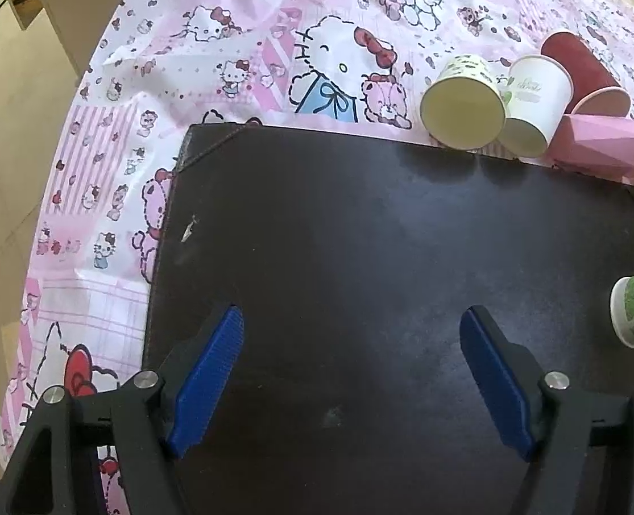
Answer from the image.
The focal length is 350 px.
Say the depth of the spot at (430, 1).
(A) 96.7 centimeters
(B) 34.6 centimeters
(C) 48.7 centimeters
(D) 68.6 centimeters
(B)
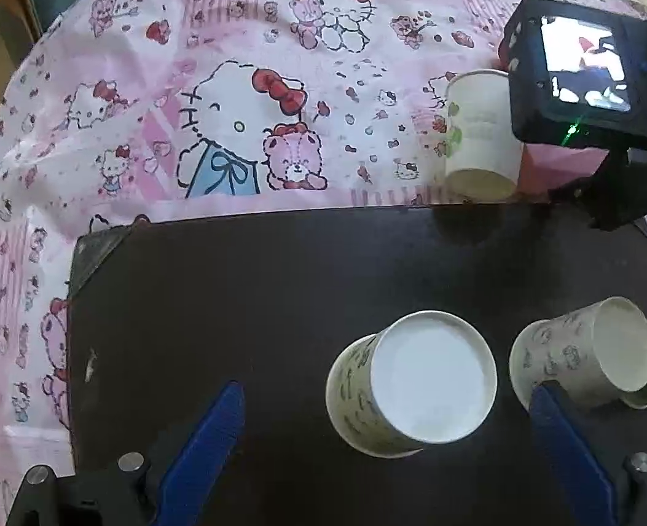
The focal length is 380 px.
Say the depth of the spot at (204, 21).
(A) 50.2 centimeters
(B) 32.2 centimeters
(B)
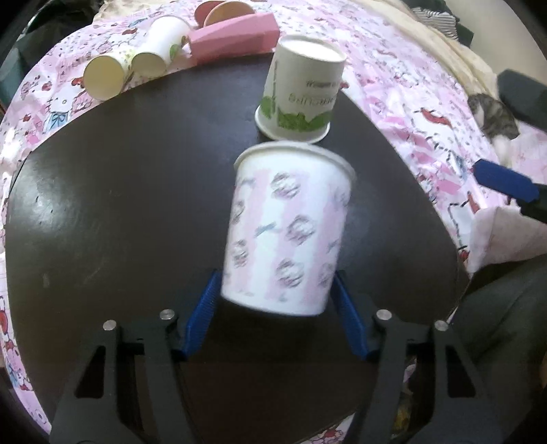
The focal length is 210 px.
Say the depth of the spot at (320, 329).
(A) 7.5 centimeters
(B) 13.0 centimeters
(B)
